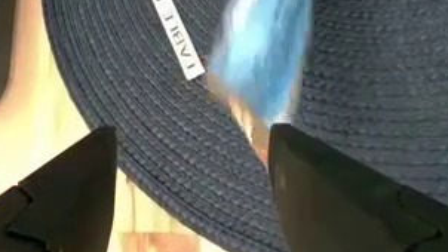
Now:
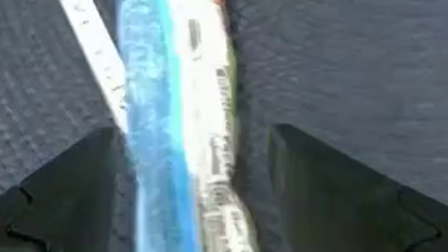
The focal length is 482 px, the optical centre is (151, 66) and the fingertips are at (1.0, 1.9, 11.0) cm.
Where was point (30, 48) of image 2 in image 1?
[125, 19]
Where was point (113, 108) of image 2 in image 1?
[178, 56]
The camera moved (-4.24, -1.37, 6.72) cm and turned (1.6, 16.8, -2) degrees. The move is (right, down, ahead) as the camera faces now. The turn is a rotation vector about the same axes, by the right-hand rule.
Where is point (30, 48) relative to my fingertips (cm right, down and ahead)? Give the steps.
Same point in image 1: (125, 19)
Lens distortion: small
Without the rotation = (125, 19) rotated by (-1.6, -16.8, 2) degrees = (-22, 27)
Disparity in x = -22 - 30 = -52 px
Pixels from centre = -22 - 151 = -173 px
Depth = (focal length × move right - pixels from centre × move ahead) / disparity = (482 × (-4.24) - (-173) × 6.72) / (-52) = (-2043.68 - (-1162.56)) / (-52) = -881.12 / (-52) = 16.9 cm
Right of the camera = (x - centre x) × depth / focal length = (30 - 151) × 16.9 / 482 = -4.2 cm
Down from the camera = (y - centre y) × depth / focal length = (48 - 66) × 16.9 / 482 = -0.6 cm
From the fingertips = (right, down, depth) - fingertips = (-4.2, -0.6, 16.9) - (1.0, 1.9, 11.0) = (-5.2, -2.5, 5.9) cm
Would the fingertips close on that exact spot? no
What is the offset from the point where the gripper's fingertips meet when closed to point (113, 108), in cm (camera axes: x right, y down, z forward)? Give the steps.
Same point in image 1: (178, 56)
Lens distortion: small
Without the rotation = (178, 56) rotated by (-1.6, -16.8, 2) degrees = (35, 68)
Disparity in x = 35 - 113 = -78 px
Pixels from centre = 35 - 151 = -116 px
Depth = (focal length × move right - pixels from centre × move ahead) / disparity = (482 × (-4.24) - (-116) × 6.72) / (-78) = (-2043.68 - (-779.52)) / (-78) = -1264.16 / (-78) = 16.2 cm
Right of the camera = (x - centre x) × depth / focal length = (113 - 151) × 16.2 / 482 = -1.3 cm
Down from the camera = (y - centre y) × depth / focal length = (108 - 66) × 16.2 / 482 = 1.4 cm
From the fingertips = (right, down, depth) - fingertips = (-1.3, 1.4, 16.2) - (1.0, 1.9, 11.0) = (-2.3, -0.5, 5.2) cm
Would the fingertips close on that exact spot? no
